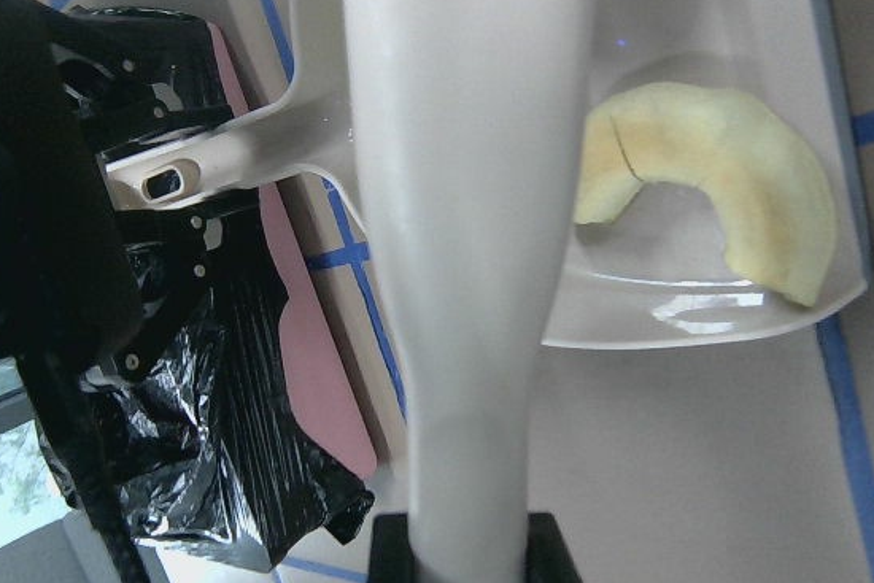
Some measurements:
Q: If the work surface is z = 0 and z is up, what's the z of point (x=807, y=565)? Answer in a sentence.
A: Measured up from the work surface, point (x=807, y=565) is at 0.0 centimetres.
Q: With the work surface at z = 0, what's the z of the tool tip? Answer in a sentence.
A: To bring its tips level with the work surface, the hand must descend 18.1 centimetres.
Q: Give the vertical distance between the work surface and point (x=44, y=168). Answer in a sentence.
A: Measured up from the work surface, point (x=44, y=168) is at 19.7 centimetres.
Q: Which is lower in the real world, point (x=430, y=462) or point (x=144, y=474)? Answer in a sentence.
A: The one that's lower is point (x=144, y=474).
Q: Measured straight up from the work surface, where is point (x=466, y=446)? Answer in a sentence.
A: Relative to the work surface, the height of point (x=466, y=446) is 19.0 centimetres.
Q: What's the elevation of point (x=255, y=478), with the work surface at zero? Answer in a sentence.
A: Measured up from the work surface, point (x=255, y=478) is at 9.2 centimetres.
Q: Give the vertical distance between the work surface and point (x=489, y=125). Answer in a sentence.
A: Relative to the work surface, the height of point (x=489, y=125) is 17.6 centimetres.
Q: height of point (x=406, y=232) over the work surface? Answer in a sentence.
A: Relative to the work surface, the height of point (x=406, y=232) is 18.6 centimetres.
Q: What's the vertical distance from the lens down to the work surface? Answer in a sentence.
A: The lens's height over the work surface is 27.5 centimetres.
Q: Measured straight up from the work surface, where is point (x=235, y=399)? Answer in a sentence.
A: Measured up from the work surface, point (x=235, y=399) is at 8.7 centimetres.
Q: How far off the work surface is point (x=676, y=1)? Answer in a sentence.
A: Relative to the work surface, the height of point (x=676, y=1) is 0.0 centimetres.
